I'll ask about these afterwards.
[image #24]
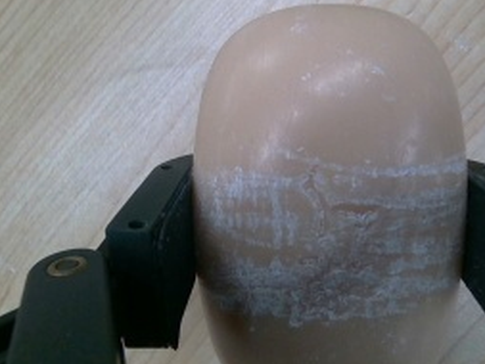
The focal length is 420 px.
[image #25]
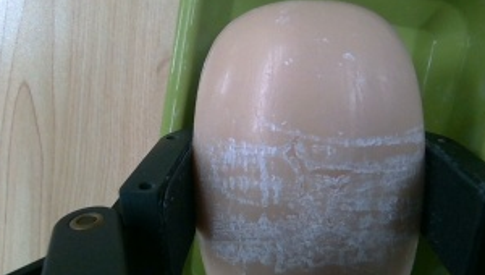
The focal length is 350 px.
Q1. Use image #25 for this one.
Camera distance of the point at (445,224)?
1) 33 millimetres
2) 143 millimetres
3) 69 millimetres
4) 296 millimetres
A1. 3

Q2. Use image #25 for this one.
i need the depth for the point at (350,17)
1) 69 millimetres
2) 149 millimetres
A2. 1

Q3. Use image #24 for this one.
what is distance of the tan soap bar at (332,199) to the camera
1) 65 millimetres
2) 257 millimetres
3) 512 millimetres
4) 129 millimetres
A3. 1

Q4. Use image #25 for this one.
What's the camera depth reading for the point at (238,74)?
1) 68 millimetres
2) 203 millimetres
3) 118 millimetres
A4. 1

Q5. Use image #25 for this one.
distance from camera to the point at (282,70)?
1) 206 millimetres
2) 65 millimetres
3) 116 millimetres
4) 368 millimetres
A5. 2

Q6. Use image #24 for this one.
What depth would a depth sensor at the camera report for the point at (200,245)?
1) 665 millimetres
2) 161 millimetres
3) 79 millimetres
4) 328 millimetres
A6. 3

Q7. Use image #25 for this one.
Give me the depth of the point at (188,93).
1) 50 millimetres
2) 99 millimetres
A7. 2

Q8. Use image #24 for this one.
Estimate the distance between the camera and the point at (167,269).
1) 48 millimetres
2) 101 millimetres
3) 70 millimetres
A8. 3

